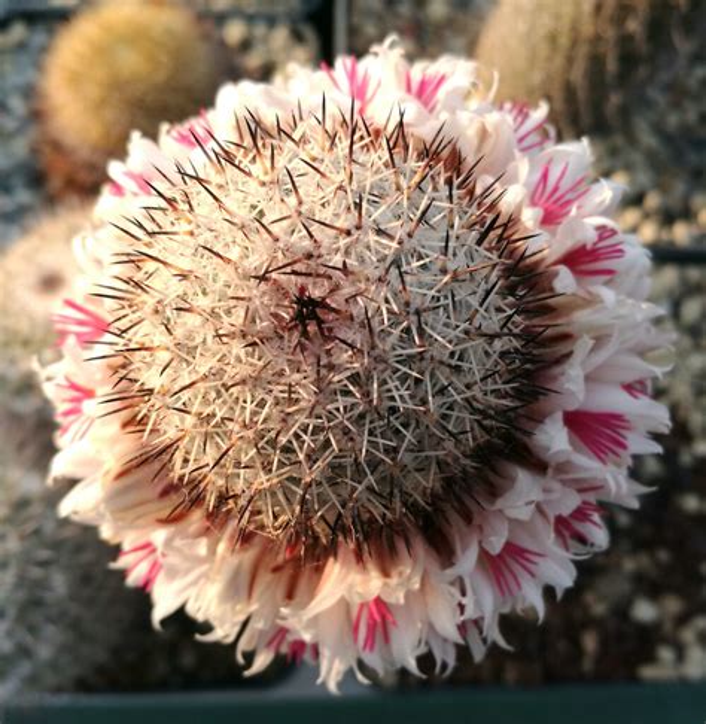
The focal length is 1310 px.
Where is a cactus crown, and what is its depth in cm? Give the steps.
Position in the image: (328, 329)
Opposite edges: (109, 352), (542, 298)
Size in the image = sqrt((542 - 109)**2 + (352 - 298)**2) = 436 px
Physical size ~ 4.9 cm
Depth = focal length * physical size / size in the image = 1310 * 4.9 / 436 = 14.7 cm
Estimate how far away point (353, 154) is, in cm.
15.3
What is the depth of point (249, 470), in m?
0.147
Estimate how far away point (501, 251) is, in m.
0.151
